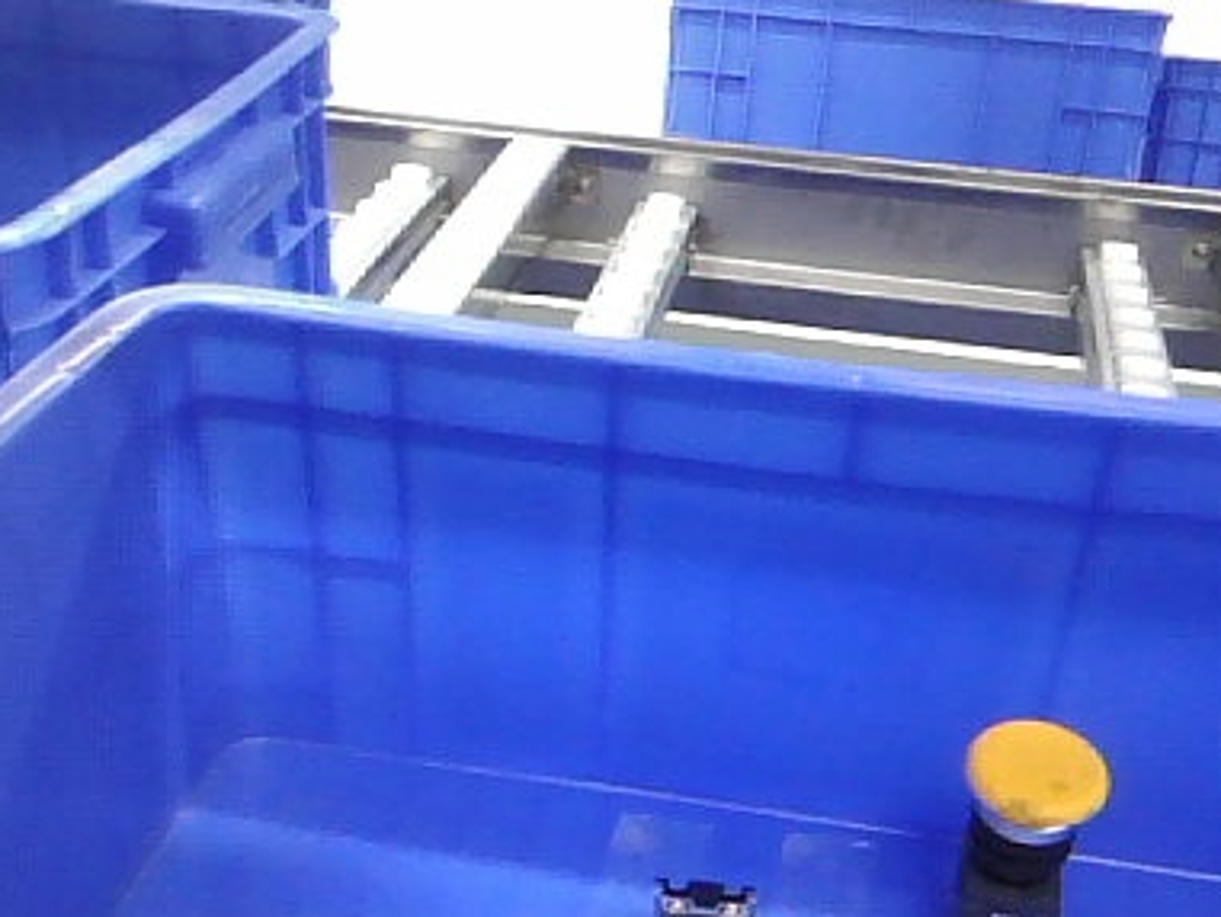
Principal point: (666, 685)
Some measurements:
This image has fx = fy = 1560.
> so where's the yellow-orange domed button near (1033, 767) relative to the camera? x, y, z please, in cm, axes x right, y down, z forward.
(9.8, 2.2, 41.7)
